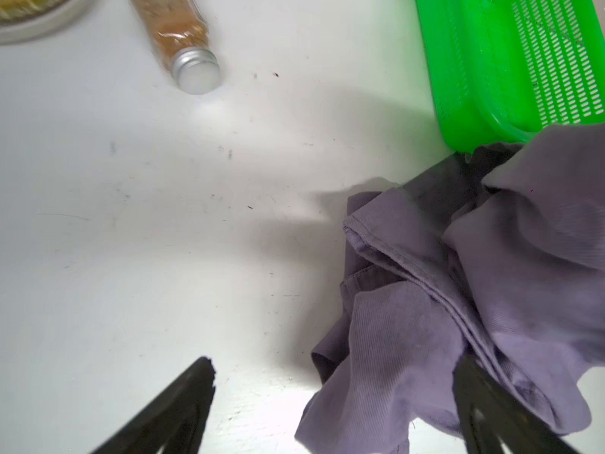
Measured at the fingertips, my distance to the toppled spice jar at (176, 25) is 27.8 cm.
